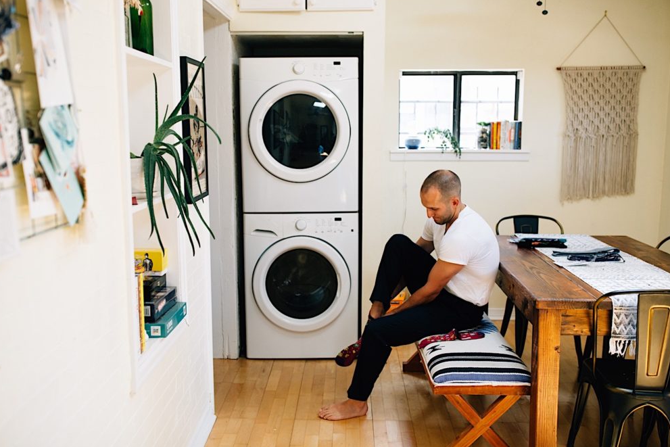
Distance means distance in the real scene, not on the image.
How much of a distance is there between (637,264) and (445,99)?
6.95ft

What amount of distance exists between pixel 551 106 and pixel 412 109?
0.98m

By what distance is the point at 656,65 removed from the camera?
180 inches

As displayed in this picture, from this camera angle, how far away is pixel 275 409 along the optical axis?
10.5ft

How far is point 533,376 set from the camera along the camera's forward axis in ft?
8.26

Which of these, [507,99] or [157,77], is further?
[507,99]

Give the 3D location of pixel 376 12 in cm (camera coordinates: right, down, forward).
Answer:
(23, -117, 364)

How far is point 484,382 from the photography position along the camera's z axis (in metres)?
2.54

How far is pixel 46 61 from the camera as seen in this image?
4.22 ft

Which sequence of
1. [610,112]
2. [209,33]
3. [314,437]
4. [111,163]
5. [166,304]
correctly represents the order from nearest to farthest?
[111,163]
[166,304]
[314,437]
[209,33]
[610,112]

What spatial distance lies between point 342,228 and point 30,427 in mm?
2644

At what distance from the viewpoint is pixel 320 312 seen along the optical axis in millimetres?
3882

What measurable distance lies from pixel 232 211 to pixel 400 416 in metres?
1.49

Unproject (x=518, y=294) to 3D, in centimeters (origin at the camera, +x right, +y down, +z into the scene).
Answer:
(76, 29, 269)

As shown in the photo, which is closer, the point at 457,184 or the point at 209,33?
the point at 457,184

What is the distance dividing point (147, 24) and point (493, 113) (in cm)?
315

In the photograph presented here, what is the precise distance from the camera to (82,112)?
5.01ft

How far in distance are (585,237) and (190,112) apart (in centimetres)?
243

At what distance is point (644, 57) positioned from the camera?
457cm

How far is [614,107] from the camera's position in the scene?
15.1 ft

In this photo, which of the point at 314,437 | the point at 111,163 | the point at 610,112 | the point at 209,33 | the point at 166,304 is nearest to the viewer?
the point at 111,163

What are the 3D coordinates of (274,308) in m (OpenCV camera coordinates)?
(-0.35, 0.50, 3.85)

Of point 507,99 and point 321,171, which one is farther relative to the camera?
point 507,99
